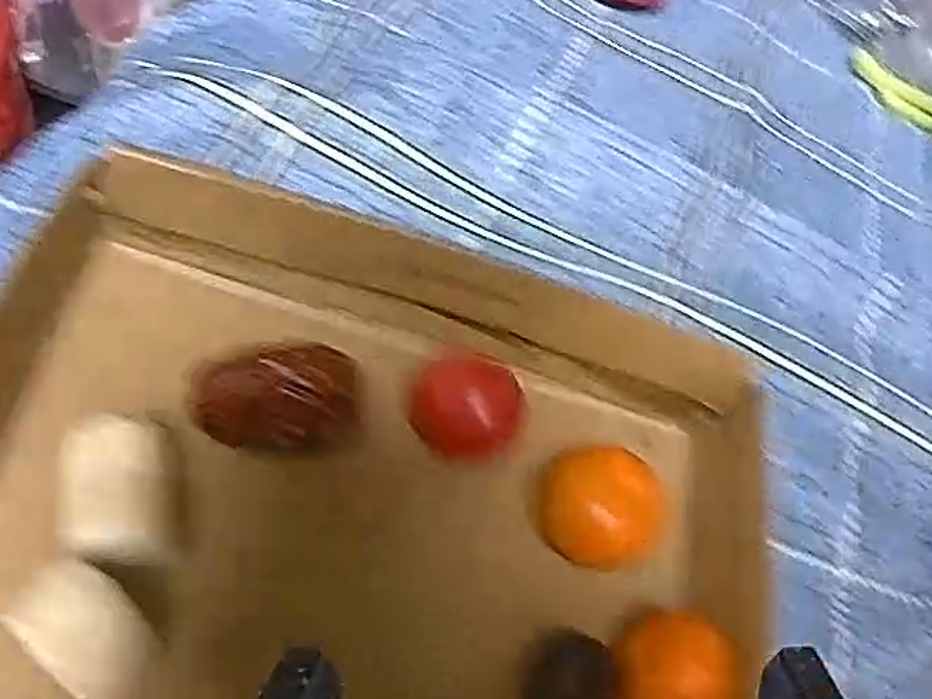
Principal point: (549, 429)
<question>pos of the brown date relative to cam, x right, y down, z forward, in cm</question>
<answer>[-6.8, -0.9, 20.8]</answer>
<question>With the camera at the origin and axes x right, y down, z forward, what are the coordinates of the dark plum in cm?</question>
<answer>[0.4, 6.0, 20.7]</answer>
